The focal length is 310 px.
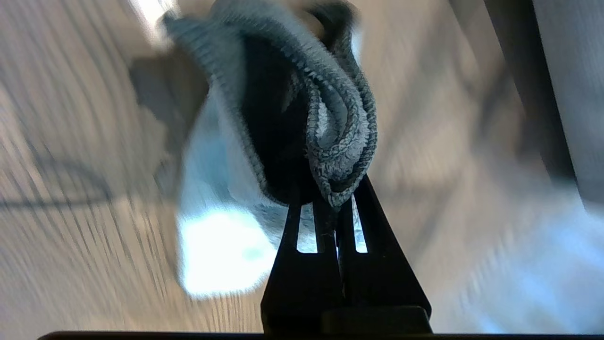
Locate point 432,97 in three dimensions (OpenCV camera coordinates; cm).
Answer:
(9.1, -5.4, 21.7)

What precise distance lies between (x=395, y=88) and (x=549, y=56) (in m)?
0.124

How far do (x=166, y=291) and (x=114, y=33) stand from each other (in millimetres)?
183

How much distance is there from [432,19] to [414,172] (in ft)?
0.382

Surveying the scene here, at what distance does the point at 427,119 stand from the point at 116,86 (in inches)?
7.79

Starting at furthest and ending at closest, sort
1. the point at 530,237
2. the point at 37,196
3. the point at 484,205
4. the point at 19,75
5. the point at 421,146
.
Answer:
the point at 530,237, the point at 484,205, the point at 421,146, the point at 37,196, the point at 19,75

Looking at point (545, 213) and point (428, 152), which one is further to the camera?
point (545, 213)

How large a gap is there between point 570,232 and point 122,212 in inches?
22.85

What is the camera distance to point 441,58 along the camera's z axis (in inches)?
7.93

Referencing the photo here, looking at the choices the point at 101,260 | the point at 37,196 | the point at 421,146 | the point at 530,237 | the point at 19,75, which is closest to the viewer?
the point at 19,75

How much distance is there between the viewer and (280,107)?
133mm

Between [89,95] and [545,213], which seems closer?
[89,95]

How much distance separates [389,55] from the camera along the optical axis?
18.6 cm

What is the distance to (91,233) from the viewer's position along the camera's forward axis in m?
0.183

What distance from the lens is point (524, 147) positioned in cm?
29.2

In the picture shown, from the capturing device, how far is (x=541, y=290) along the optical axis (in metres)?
0.556

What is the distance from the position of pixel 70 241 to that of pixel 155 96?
0.345 ft

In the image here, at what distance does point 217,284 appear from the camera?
0.250 meters

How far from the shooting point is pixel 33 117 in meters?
0.139

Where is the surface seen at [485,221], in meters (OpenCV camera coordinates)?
(0.206, 0.054, 0.345)

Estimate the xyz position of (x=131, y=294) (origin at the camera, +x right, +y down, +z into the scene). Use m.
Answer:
(-0.126, 0.089, 0.222)

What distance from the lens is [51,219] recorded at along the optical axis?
0.554ft

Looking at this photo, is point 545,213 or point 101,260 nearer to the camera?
point 101,260
